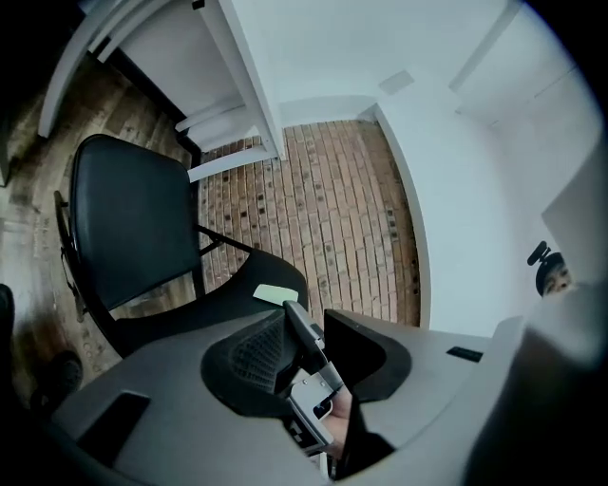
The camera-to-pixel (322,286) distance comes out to 0.748 meters.
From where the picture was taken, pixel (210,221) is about 0.809 meters away.
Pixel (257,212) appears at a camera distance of 0.792 meters.
